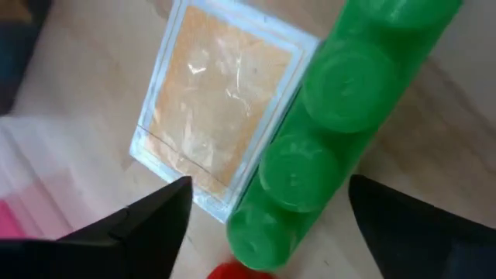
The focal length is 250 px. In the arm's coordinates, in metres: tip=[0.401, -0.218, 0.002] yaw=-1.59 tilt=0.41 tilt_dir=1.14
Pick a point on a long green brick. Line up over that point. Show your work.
Long green brick: pixel (325, 132)
Spot straight below the gripper: (273, 185)
Error right in the image ≈ 0.022 m
Error up in the image ≈ 0.027 m
Image right, in the arm's axes = (cos(yaw), sin(yaw)) = (cos(-1.59), sin(-1.59)) = (-0.019, -1.000)
Image up, in the arm's axes = (-sin(yaw), cos(yaw)) = (1.000, -0.019)
Move = error right × image right + error up × image up = 0.022 × (-0.019, -1.000) + 0.027 × (1.000, -0.019) = (0.027, -0.023) m
New position = tip + move = (0.401, -0.218) + (0.027, -0.023) = (0.428, -0.241) m
Length of the move = √(0.027² + (-0.023)²) = 0.035 m
Lined up before the move (within 0.02 m)? 0.035 ≥ 0.02, so no
